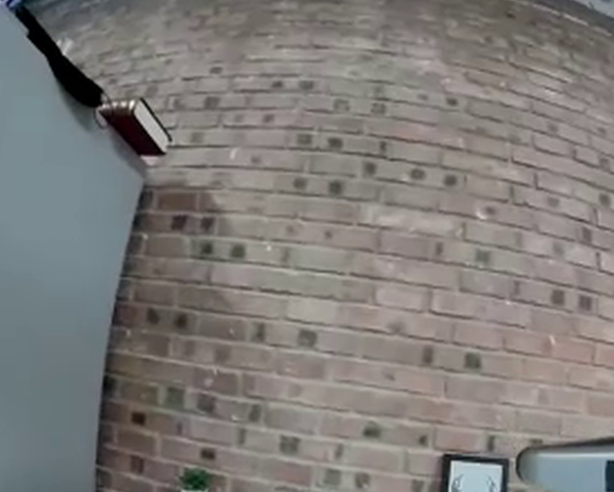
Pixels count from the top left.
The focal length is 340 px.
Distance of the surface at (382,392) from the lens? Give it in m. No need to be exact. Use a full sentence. From where the picture was taken, the surface at (382,392) is about 0.64 m away.
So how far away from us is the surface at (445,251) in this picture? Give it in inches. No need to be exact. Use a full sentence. The distance from the camera to the surface at (445,251) is 29 in.
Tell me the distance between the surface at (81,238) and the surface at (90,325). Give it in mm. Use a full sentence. distance from the surface at (81,238) to the surface at (90,325) is roughly 175 mm
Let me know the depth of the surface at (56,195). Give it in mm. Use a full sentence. In camera coordinates, the surface at (56,195) has a depth of 535 mm.
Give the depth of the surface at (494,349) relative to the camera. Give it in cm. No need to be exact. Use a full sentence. Relative to the camera, the surface at (494,349) sits at a depth of 65 cm.
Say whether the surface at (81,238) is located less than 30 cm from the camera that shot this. no
